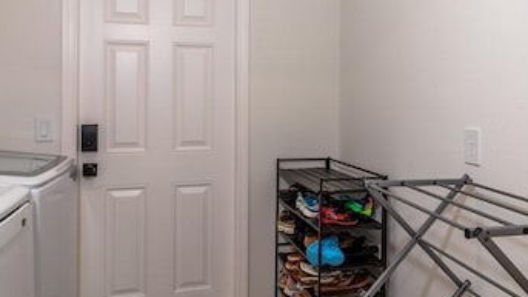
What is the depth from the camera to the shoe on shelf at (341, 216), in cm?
177.5
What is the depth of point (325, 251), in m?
1.757
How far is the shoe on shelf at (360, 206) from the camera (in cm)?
184.3
